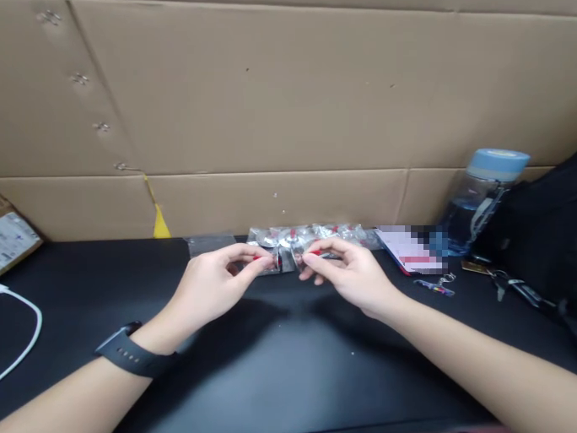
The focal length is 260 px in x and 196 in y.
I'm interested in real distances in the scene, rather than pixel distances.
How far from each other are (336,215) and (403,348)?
317mm

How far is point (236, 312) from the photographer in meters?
0.368

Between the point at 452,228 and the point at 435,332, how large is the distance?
1.000 feet

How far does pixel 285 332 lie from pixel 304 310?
48 mm

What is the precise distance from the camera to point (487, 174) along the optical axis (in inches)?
14.74

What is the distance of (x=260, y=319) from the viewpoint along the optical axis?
1.164 feet

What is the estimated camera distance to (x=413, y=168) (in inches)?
18.91

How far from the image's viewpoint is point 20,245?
48.1 cm

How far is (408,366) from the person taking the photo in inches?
11.34

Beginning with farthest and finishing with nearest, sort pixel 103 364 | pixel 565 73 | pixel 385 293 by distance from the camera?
pixel 565 73 → pixel 385 293 → pixel 103 364

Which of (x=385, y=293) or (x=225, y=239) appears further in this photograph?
(x=225, y=239)

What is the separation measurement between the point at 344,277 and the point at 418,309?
3.41 inches

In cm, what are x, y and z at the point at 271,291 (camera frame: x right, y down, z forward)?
(-2.5, 15.1, 40.3)

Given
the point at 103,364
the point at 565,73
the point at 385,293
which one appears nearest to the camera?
the point at 103,364

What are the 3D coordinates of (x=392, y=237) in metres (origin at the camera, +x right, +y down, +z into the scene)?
(0.211, 0.055, 0.519)

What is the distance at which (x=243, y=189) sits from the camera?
19.38 inches

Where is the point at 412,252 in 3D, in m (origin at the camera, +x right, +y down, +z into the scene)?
(0.233, 0.088, 0.477)

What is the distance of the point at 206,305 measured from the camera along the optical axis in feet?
0.885

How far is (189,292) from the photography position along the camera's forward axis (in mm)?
273

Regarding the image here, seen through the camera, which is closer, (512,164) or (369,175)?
(512,164)

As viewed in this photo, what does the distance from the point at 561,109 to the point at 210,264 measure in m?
0.624

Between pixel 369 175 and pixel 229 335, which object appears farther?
pixel 369 175

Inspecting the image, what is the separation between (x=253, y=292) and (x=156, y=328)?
16.4 cm
